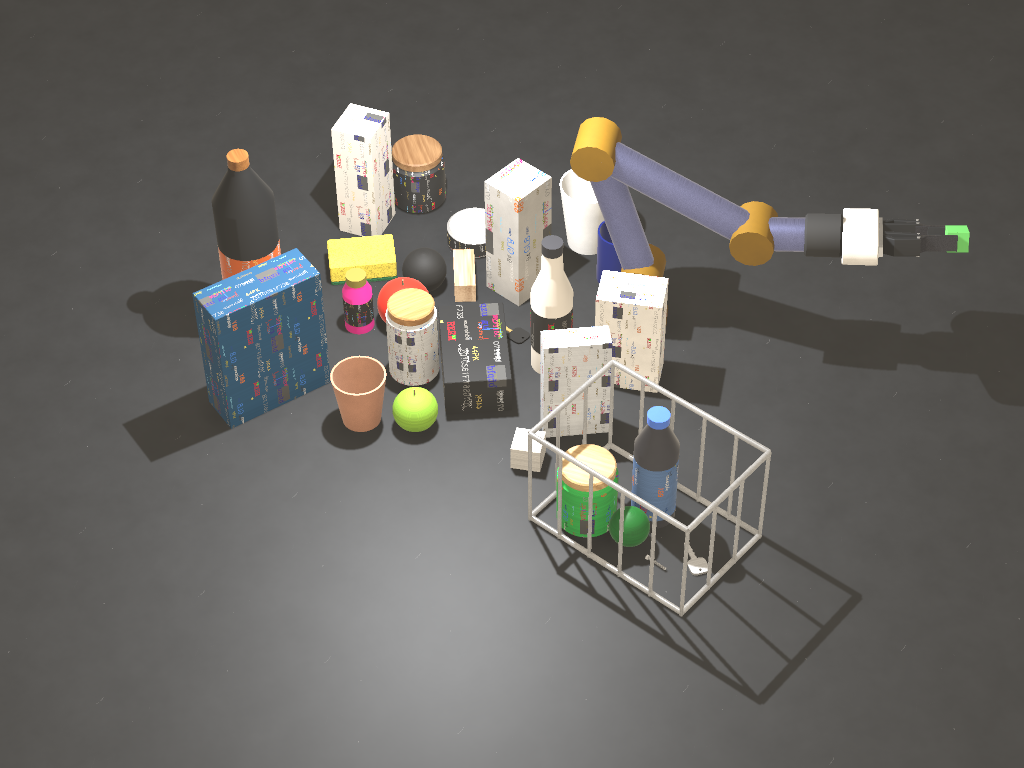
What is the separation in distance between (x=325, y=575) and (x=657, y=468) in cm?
46.0

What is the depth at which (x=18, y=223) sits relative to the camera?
3283 millimetres

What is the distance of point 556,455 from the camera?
281.7cm

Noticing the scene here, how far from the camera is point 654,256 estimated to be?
3031mm

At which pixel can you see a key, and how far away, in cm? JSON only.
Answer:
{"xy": [696, 563], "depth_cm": 278.3}

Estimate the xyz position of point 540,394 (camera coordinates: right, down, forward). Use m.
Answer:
(0.040, 0.015, 2.939)

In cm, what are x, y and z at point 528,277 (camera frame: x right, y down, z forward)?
(2.4, -15.8, 312.0)

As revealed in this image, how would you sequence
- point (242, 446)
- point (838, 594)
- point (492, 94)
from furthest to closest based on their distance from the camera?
1. point (492, 94)
2. point (242, 446)
3. point (838, 594)

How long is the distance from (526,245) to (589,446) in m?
0.41

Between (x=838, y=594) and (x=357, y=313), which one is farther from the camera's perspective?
(x=357, y=313)

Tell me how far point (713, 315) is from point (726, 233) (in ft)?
0.79

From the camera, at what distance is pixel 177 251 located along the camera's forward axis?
10.611 ft

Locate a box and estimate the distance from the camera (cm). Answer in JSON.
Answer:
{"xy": [475, 358], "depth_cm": 297.3}

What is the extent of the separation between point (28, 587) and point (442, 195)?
3.055 ft

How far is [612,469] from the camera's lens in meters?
2.76

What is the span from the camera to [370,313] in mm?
3085

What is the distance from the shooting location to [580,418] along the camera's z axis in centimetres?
293.0

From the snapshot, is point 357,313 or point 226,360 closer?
point 226,360

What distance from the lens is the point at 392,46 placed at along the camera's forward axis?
3.60m
